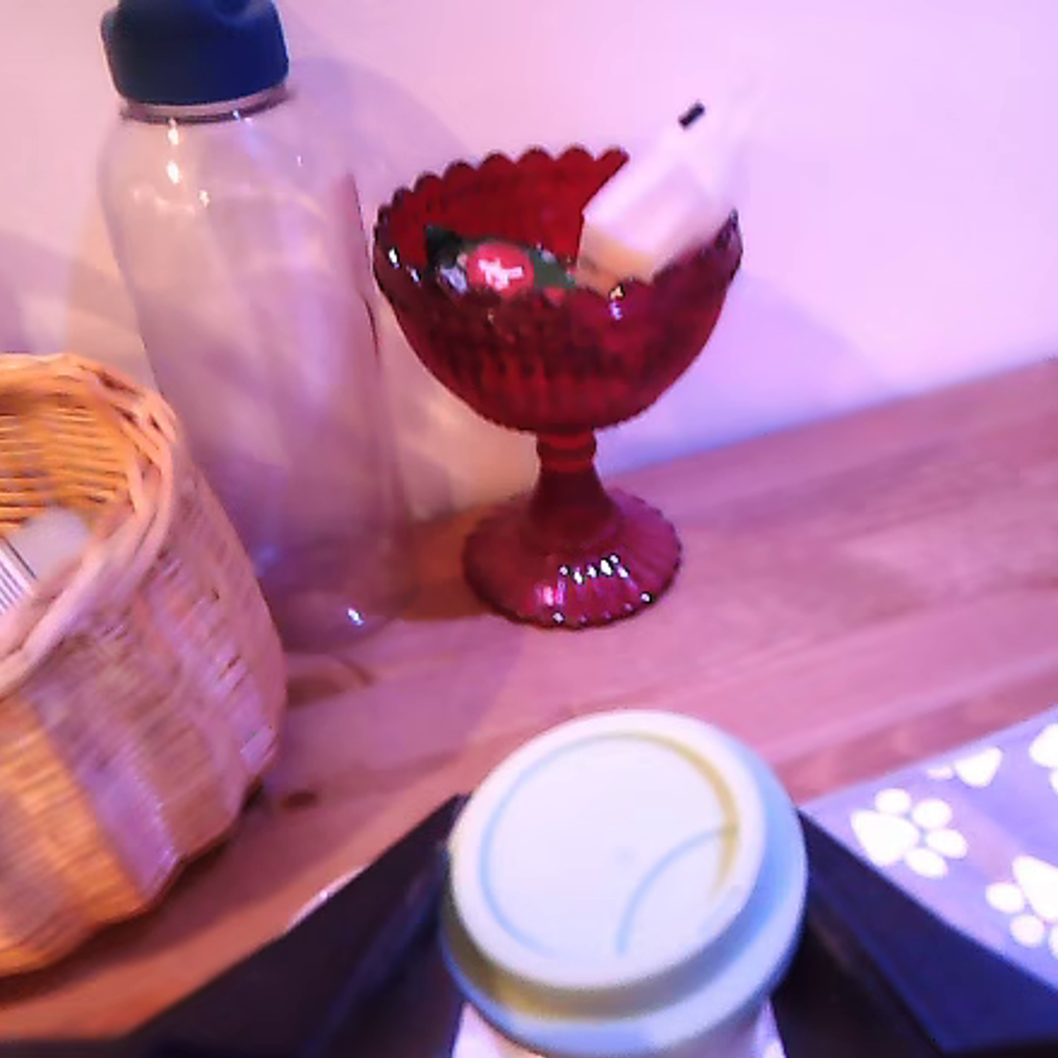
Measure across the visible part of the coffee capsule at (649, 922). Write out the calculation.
Actual size ≈ 3.4 cm
Edge pixels: (449, 849), (785, 973)
Apparent size = √((785 − 449)² + (973 − 849)²) = 358 px
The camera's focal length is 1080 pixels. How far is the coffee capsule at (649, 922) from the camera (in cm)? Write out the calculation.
Distance from the camera = focal length × actual size / apparent size = 1080 × 3.4 / 358 = 10.3 cm
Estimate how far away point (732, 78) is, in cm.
41.8
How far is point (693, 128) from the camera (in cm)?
31.6
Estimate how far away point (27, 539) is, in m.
0.373
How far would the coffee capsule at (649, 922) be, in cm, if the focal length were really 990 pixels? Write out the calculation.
Distance from the camera = focal length × actual size / apparent size = 990 × 3.4 / 358 = 9.4 cm
